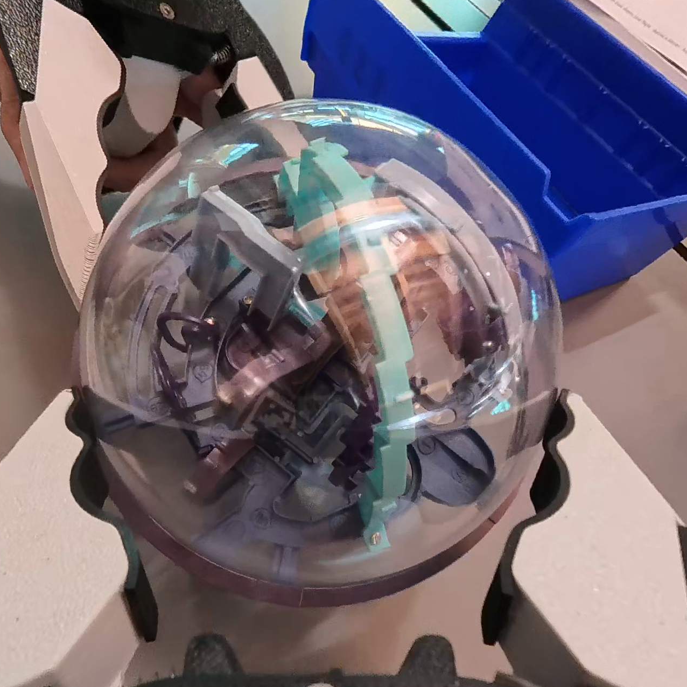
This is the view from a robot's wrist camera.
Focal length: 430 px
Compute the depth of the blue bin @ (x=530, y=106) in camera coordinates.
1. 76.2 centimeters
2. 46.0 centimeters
2
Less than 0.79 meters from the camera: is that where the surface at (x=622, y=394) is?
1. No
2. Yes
2
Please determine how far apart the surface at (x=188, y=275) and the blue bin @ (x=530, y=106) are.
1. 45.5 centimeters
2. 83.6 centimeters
1
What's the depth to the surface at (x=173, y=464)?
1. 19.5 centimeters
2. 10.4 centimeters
2
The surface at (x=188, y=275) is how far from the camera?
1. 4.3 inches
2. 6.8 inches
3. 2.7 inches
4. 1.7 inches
1
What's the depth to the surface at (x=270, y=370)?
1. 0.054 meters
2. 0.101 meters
2
